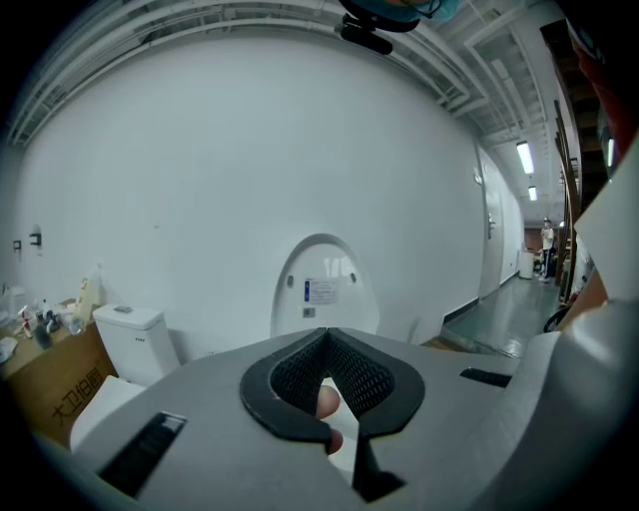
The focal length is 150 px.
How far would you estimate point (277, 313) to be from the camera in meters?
0.515

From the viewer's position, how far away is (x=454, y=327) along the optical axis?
945mm

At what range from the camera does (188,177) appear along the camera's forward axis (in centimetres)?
46.9

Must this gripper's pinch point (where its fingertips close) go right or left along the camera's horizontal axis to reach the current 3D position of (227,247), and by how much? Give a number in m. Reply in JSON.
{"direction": "left", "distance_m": 0.380}

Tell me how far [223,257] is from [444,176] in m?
1.525

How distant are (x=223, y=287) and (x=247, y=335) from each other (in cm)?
24.1

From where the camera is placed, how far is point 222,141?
0.493 m

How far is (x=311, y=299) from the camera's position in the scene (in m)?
0.564

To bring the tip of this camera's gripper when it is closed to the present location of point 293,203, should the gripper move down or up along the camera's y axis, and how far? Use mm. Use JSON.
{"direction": "up", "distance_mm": 270}

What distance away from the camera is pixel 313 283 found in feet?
1.879

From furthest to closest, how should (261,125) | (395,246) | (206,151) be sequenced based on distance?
(395,246) → (261,125) → (206,151)

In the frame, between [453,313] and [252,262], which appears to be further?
[453,313]

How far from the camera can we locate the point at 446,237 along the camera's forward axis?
92.6cm

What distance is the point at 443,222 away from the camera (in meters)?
0.906

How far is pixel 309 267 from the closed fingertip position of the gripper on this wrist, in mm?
468

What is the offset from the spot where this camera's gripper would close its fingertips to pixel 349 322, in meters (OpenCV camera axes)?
(0.113, 0.231, 0.482)

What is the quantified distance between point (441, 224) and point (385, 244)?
22.21 inches

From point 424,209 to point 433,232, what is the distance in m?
0.173

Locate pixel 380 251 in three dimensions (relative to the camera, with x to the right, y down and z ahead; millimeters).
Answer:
(309, -20, 747)

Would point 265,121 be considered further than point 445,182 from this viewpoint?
No

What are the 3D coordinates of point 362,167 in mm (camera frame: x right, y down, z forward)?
(212, -444, 687)

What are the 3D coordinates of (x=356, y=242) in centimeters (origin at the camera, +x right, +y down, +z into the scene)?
(17.1, -6.1, 70.2)

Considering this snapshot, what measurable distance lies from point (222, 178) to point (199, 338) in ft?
2.341

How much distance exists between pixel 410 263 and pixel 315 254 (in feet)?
1.988

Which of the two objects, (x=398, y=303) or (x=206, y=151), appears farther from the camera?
(x=398, y=303)

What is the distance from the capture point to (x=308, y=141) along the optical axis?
0.599 metres

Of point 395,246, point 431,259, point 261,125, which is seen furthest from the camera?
point 431,259
